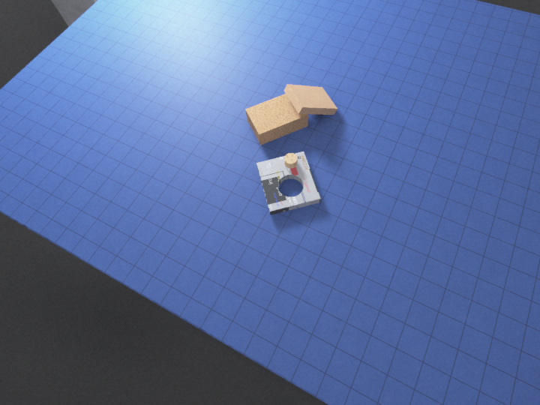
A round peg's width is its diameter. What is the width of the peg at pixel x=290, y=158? 2.0 cm
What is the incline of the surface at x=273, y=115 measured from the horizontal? 0°
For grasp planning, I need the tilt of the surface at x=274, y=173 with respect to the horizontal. 0°
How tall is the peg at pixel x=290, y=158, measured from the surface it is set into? 1.3 cm
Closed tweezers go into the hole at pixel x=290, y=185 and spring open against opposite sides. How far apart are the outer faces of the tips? 3.9 cm
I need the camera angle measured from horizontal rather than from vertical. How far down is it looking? 64°
